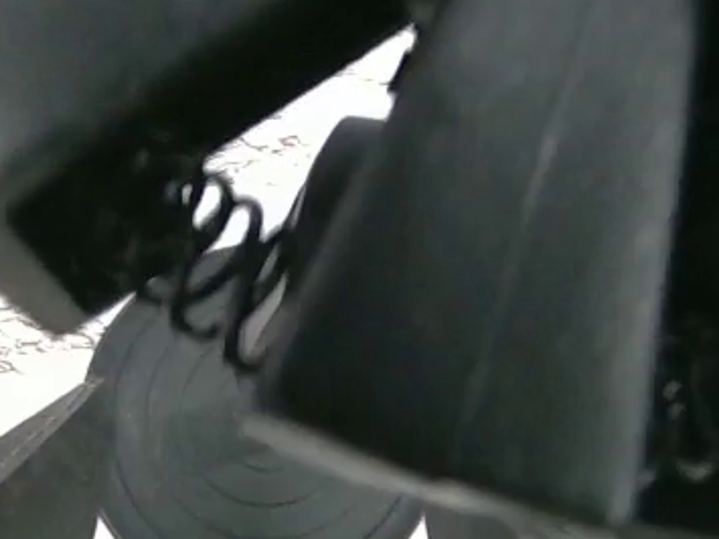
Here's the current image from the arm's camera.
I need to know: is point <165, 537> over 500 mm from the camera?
nope
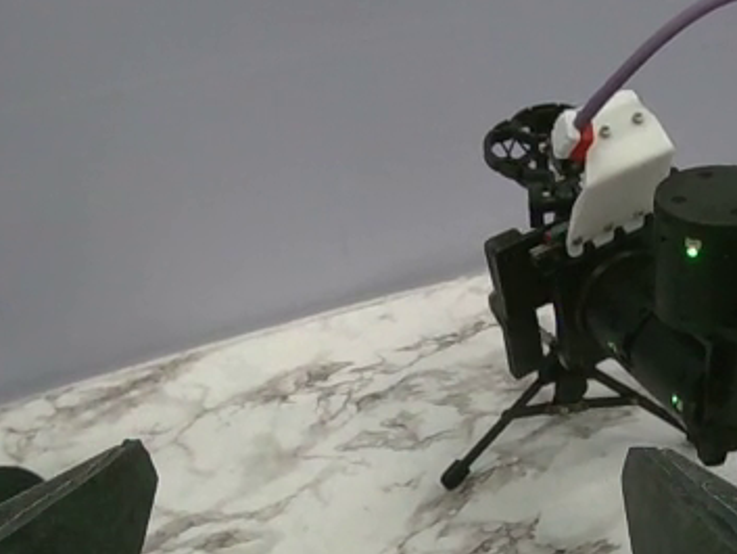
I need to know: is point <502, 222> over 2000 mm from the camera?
nope
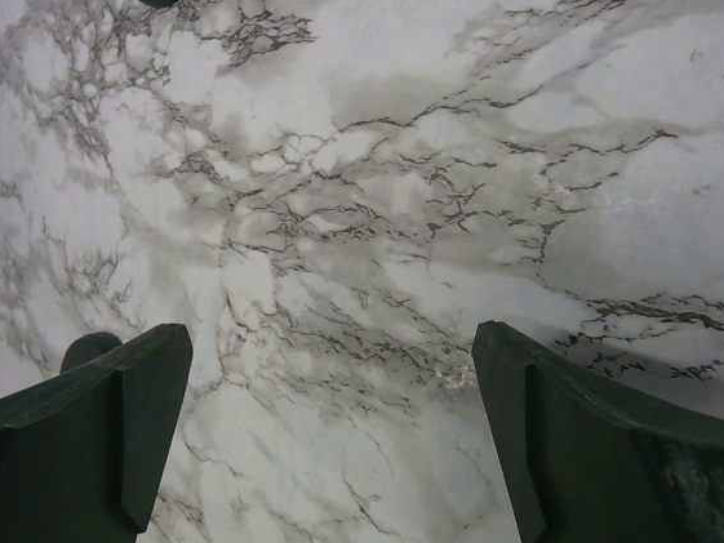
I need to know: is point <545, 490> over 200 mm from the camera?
nope
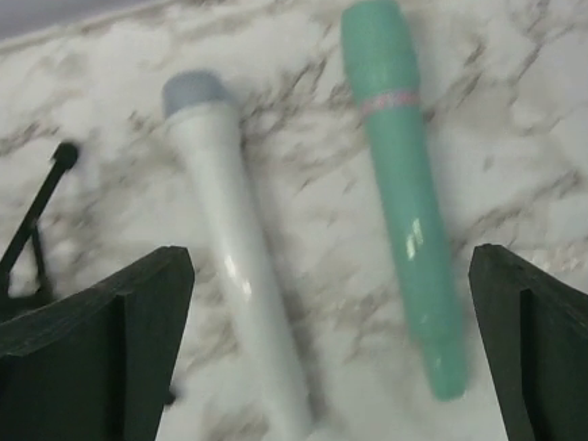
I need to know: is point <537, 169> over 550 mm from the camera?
nope
